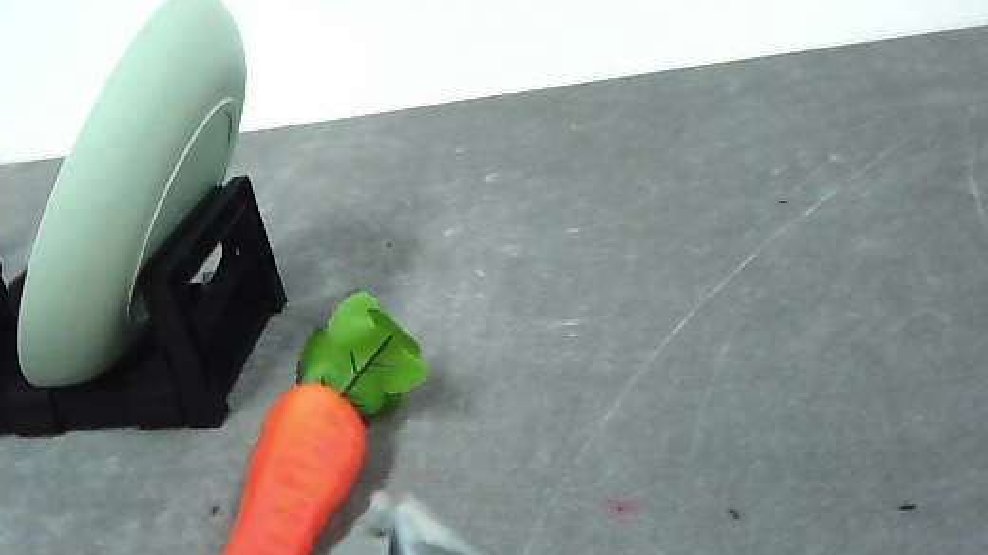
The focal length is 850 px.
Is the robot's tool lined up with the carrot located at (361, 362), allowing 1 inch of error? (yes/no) no
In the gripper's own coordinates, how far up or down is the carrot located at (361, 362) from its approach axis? Move the gripper 5.6 cm down.
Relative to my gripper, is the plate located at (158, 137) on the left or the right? The answer is left.
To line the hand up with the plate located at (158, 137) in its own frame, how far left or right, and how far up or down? Shift 9.0 cm left and 3.2 cm up.
